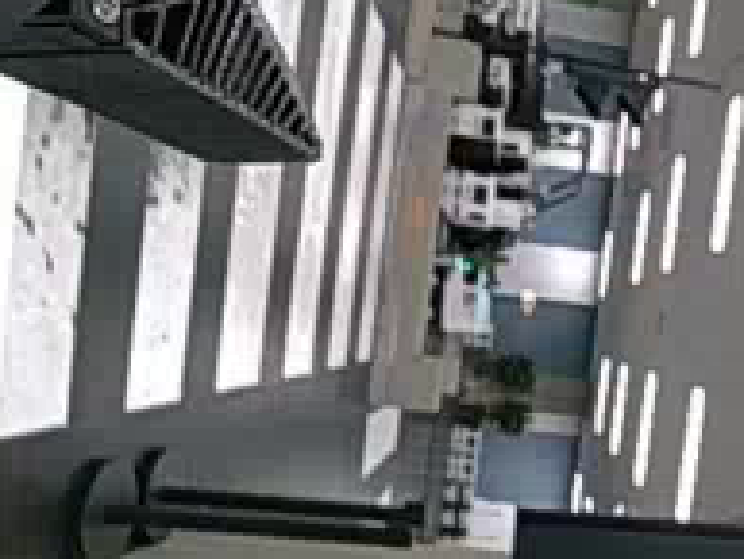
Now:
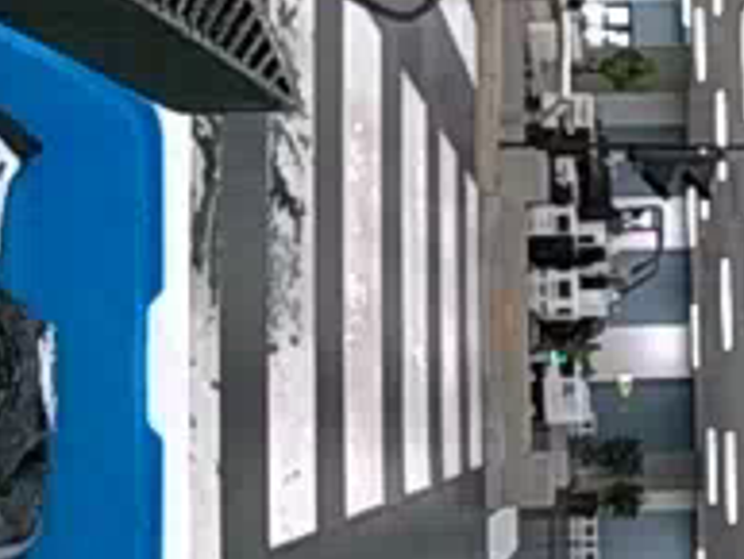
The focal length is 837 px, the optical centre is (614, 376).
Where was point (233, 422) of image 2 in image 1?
[97, 272]
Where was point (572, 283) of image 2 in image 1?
[489, 190]
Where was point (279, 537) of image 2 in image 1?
[137, 402]
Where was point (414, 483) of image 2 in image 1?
[294, 368]
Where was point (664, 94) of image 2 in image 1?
[613, 11]
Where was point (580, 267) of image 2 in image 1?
[499, 175]
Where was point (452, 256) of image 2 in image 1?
[366, 139]
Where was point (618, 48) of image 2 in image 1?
out of view
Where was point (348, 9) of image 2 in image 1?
out of view
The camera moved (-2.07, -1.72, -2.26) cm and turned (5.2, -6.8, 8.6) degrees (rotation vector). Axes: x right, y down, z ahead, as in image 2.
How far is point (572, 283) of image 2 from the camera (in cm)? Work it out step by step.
In image 1: (489, 190)
Lens distortion: small
With the camera's turn undone = (489, 190) rotated by (-5.2, 6.8, -8.6) degrees = (570, 283)
Disparity in x = 570 - 572 = -2 px, too small to triangulate
Depth by eye ≈ 920.6 cm
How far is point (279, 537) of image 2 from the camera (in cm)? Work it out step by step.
In image 1: (137, 402)
Lens distortion: small
With the camera's turn undone = (137, 402) rotated by (-5.2, 6.8, -8.6) degrees = (271, 535)
Disparity in x = 271 - 279 = -8 px, too small to triangulate
Depth by eye ≈ 260.7 cm
